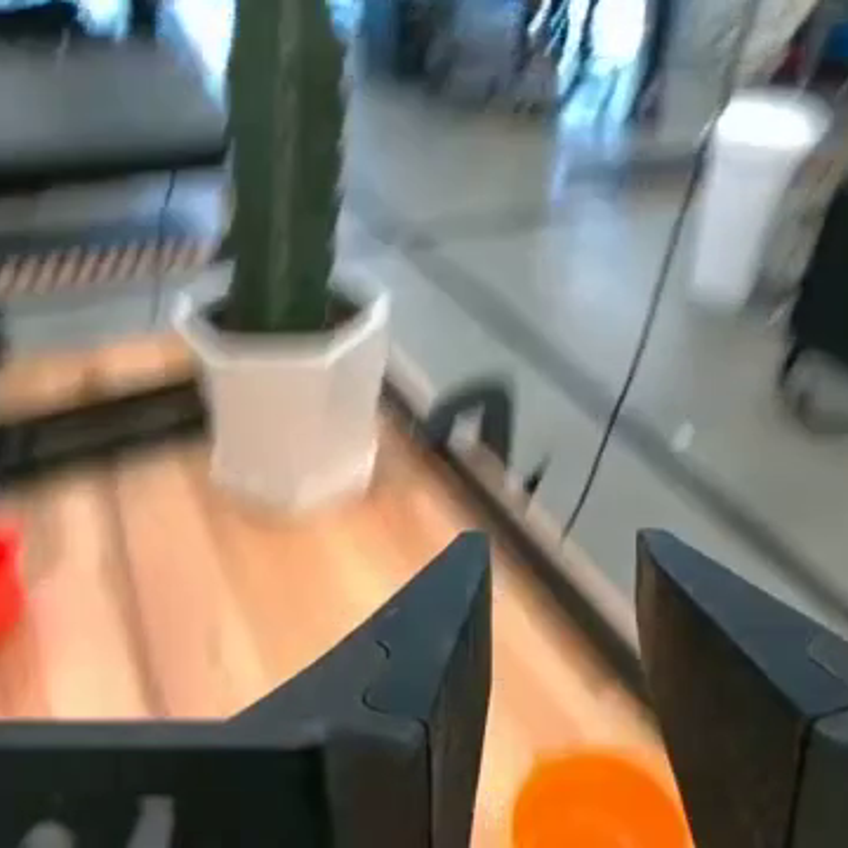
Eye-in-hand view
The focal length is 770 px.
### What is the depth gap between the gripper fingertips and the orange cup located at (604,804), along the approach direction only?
0.194 m

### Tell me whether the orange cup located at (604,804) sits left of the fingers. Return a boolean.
False

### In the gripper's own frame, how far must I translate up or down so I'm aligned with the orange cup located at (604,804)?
0.253 m down

